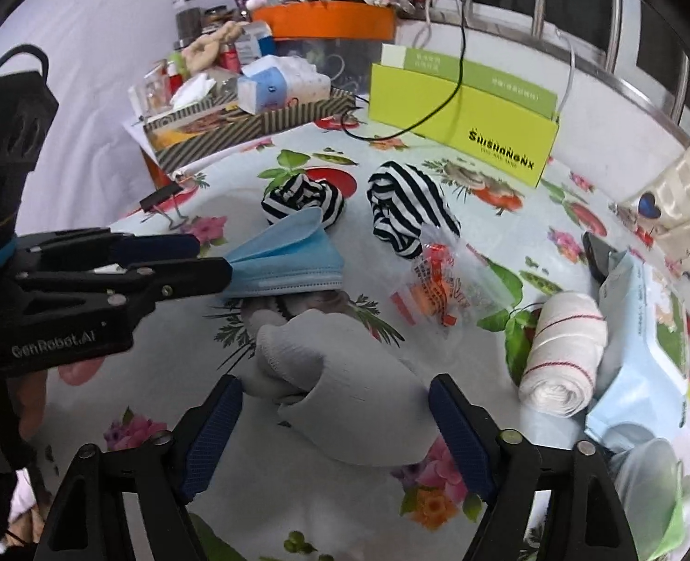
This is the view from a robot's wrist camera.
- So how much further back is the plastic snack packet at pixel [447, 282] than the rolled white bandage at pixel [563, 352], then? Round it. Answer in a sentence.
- Seen from the camera, the plastic snack packet at pixel [447, 282] lies further off than the rolled white bandage at pixel [563, 352] by about 5 cm.
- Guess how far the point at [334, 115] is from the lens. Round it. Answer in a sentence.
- The depth of the point at [334, 115] is 40 cm.
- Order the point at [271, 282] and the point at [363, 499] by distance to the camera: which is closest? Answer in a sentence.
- In this photo, of the point at [271, 282] and the point at [363, 499], the one closer to the camera is the point at [363, 499].
